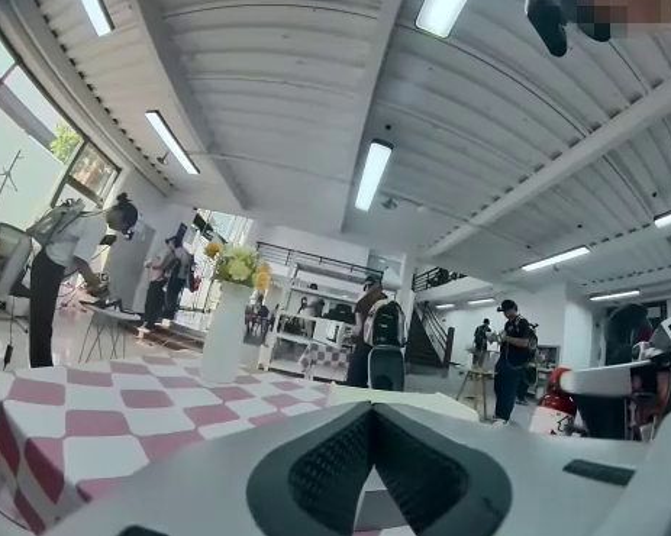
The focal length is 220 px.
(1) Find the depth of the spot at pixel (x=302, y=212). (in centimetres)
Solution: 419.9
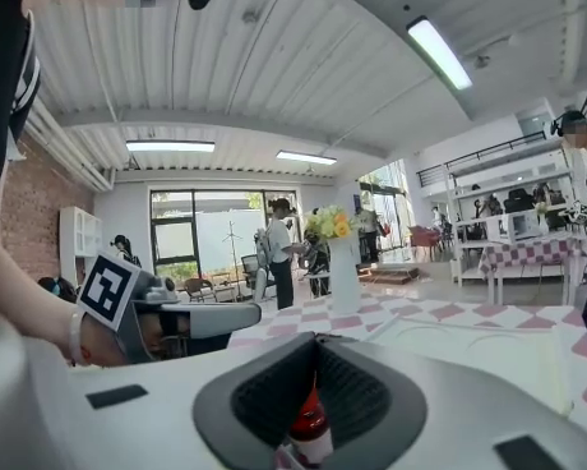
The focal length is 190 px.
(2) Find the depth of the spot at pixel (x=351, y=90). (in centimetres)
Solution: 210.0
